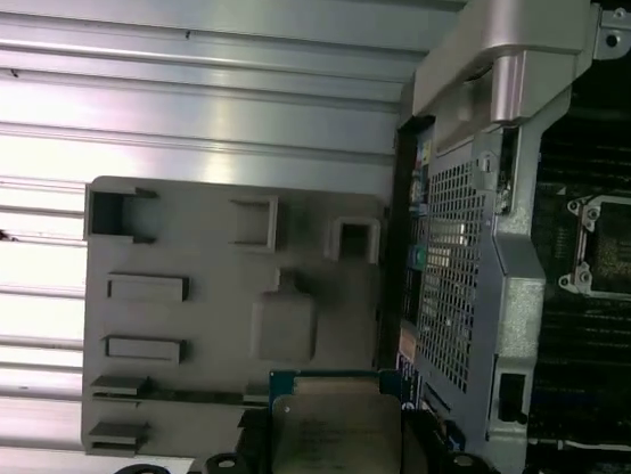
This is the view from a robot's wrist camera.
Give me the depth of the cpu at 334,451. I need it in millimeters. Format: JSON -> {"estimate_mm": 142}
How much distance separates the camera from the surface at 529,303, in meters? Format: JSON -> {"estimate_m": 0.178}
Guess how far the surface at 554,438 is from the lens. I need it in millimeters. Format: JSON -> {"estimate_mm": 271}
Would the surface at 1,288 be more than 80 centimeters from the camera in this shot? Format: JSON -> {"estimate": false}
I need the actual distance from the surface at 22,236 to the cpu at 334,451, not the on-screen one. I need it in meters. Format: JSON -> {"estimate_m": 0.305}
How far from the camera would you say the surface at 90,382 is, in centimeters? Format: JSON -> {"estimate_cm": 32.9}
